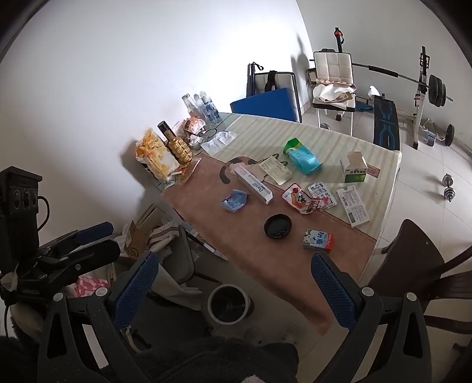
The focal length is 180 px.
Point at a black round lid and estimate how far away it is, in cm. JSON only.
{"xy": [278, 226], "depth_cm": 58.0}
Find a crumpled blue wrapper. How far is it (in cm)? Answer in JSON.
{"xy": [234, 200], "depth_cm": 69.8}
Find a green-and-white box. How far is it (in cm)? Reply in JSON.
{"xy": [354, 168], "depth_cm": 50.4}
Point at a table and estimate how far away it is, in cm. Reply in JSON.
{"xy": [295, 274], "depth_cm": 47.8}
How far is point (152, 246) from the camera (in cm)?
100.5
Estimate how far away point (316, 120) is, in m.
1.866
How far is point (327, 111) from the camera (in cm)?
186.8
